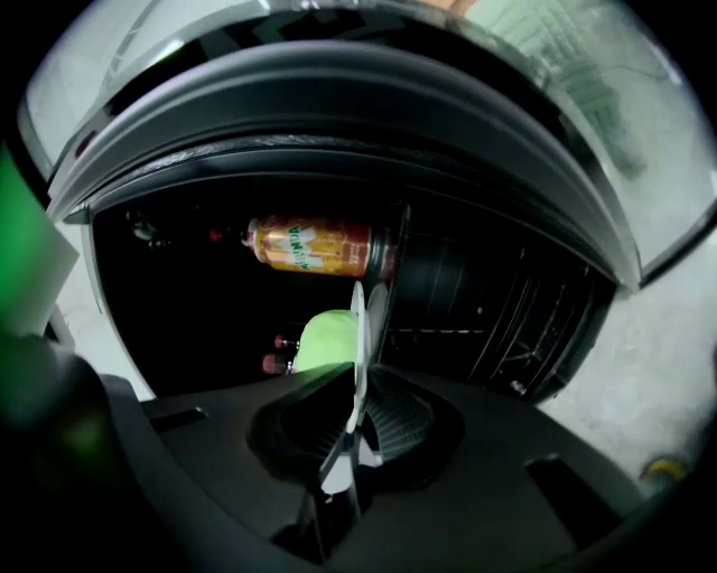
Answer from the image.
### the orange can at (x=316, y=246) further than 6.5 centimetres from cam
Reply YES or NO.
YES

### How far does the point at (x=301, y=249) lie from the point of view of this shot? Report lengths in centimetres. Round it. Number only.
14

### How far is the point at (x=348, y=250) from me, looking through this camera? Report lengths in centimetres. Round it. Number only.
15

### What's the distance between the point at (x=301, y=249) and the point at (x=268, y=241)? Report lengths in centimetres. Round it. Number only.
3

